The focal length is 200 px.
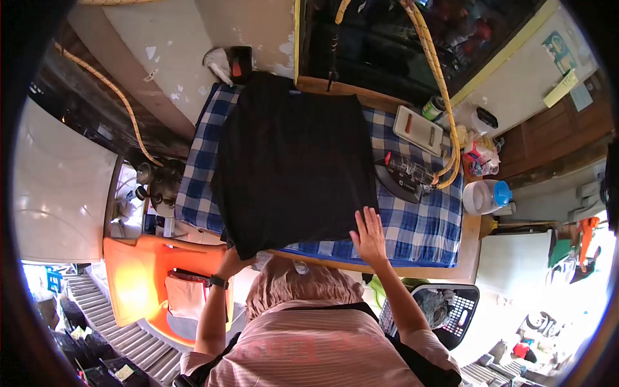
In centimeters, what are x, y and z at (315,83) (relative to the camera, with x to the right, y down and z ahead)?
(-1.0, -40.5, 70.0)

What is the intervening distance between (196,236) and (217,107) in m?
1.040

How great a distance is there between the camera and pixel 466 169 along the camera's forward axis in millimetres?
691

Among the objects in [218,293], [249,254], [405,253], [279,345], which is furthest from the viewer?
[405,253]

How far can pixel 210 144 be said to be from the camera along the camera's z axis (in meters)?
0.585

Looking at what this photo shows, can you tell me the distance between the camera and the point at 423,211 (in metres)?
0.613

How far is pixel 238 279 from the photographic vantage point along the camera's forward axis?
1326mm

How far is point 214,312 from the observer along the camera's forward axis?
0.352m

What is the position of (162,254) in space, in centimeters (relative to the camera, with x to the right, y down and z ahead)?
(-76.2, 33.0, 71.0)

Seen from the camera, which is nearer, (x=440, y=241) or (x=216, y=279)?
(x=216, y=279)

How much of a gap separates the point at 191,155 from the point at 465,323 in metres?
1.514

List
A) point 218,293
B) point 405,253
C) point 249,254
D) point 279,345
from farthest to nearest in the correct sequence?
point 405,253 → point 249,254 → point 218,293 → point 279,345

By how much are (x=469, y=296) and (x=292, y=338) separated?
1072mm

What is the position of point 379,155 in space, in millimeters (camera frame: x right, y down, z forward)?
(204, -105, 635)

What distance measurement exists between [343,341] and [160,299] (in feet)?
3.587

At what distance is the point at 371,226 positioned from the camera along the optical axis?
0.522m

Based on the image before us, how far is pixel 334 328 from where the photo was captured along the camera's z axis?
8.42 inches

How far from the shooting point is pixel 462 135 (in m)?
0.612

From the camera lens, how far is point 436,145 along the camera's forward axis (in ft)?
2.136

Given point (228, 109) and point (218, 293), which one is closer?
point (218, 293)

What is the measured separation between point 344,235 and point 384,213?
14.7 centimetres

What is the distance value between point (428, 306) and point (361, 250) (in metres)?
0.689
